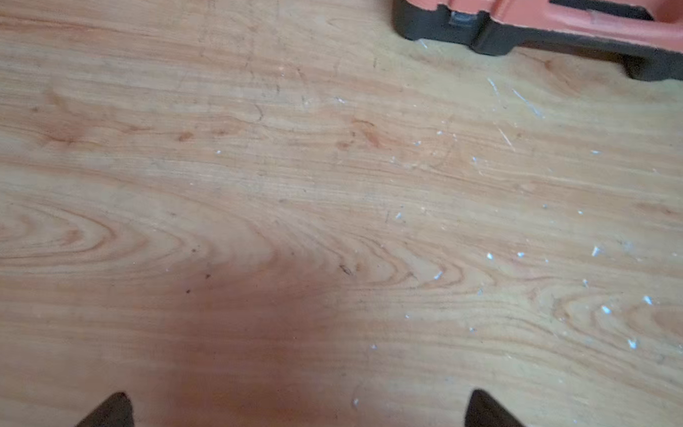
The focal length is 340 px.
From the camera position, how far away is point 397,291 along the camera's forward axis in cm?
17.9

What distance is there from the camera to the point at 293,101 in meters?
0.222

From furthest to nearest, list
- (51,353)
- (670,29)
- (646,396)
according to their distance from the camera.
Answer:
1. (670,29)
2. (646,396)
3. (51,353)

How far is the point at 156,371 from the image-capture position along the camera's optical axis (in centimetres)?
13.9

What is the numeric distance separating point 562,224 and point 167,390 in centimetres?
22.9

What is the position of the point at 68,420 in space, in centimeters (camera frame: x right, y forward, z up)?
(-11.4, 12.4, -8.1)

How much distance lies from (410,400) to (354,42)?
0.734 feet

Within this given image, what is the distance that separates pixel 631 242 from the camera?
8.72 inches

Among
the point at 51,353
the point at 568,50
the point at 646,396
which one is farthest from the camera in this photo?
the point at 568,50

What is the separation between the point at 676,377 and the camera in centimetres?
18.9

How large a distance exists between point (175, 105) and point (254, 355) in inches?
5.99

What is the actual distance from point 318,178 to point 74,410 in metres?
0.157

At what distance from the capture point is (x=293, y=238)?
0.180 meters

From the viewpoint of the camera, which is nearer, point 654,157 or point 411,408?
point 411,408

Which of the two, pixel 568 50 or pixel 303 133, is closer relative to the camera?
pixel 303 133

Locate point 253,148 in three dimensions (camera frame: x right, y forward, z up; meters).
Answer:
(-0.055, 0.200, 0.037)

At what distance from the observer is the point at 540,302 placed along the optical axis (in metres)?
0.192

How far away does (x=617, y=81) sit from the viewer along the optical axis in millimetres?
286

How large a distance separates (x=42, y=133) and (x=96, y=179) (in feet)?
0.160

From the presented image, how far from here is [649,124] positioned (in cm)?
27.1

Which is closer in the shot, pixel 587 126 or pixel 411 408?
pixel 411 408

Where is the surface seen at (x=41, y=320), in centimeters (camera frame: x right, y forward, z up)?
(-14.0, 13.7, -4.7)

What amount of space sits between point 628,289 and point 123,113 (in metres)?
0.307
